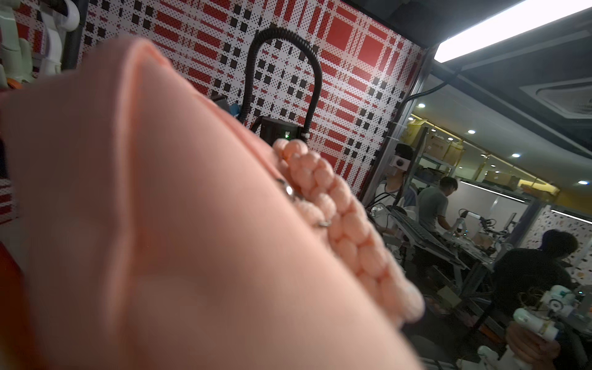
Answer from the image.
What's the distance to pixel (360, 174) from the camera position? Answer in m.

about 0.778 m

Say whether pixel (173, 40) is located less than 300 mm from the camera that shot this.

no

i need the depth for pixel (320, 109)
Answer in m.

about 0.705 m

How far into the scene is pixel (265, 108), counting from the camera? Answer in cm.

about 68.5 cm

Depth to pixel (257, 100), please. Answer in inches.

about 26.6 in

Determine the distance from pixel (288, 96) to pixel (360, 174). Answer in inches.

about 14.4 in

